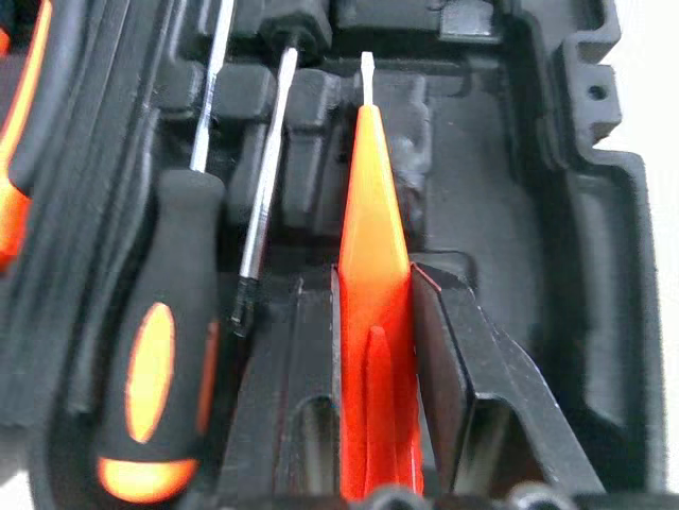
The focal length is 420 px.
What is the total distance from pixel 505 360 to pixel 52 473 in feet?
0.31

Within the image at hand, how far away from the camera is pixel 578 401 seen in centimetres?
9.6

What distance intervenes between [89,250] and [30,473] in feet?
0.17

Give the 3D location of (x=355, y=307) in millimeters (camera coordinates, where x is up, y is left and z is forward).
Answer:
(-11, -4, 88)

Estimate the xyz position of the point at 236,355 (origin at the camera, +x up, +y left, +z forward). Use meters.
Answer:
(-0.025, 0.026, 0.108)

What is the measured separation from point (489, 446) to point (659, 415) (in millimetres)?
51

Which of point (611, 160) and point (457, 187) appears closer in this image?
point (611, 160)

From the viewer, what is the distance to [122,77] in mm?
120

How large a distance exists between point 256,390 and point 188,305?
0.05 metres

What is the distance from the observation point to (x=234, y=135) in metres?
0.12

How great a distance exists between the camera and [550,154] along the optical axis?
0.12 meters

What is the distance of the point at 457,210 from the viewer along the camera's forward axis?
124 mm

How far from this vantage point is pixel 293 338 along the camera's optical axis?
6.8 centimetres

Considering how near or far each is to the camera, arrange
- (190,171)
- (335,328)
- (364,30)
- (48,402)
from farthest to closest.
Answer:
1. (364,30)
2. (190,171)
3. (48,402)
4. (335,328)

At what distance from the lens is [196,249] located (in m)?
0.11

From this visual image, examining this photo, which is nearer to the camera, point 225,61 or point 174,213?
point 174,213

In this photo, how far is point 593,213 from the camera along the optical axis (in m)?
0.11
